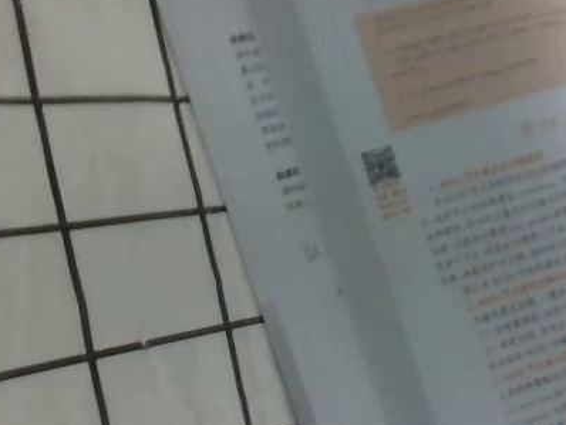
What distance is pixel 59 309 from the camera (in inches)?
10.96

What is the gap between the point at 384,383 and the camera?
1.142 feet

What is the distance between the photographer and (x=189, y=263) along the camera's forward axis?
312mm

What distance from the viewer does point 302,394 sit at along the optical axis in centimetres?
32.2

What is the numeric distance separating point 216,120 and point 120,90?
4.0 centimetres

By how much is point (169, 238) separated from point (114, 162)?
0.033 metres

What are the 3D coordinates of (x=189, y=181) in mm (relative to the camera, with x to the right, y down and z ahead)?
(-35, -12, 323)

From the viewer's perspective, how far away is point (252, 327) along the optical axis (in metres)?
0.319

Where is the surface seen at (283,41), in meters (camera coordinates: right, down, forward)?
(0.000, -0.073, 0.373)

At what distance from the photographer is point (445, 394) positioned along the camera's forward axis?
36.6cm

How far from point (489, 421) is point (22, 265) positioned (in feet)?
0.706

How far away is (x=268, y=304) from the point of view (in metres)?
0.326

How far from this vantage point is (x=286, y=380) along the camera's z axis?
0.321 metres

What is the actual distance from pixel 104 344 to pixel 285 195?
0.101 meters

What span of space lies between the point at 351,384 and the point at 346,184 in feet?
0.283

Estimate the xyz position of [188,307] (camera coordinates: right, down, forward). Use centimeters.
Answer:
(-3.4, 3.4, 30.6)

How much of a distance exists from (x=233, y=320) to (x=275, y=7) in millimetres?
143

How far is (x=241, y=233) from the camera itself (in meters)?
0.329
